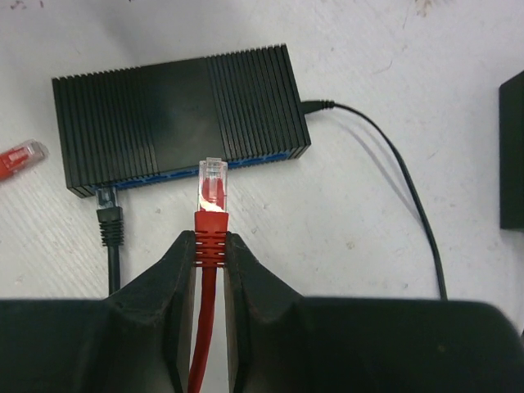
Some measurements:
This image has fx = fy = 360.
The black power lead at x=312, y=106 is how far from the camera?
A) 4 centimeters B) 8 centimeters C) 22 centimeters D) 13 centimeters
C
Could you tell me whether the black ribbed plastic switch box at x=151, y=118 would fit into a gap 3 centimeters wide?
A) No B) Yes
A
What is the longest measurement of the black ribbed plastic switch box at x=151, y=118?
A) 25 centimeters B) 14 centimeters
B
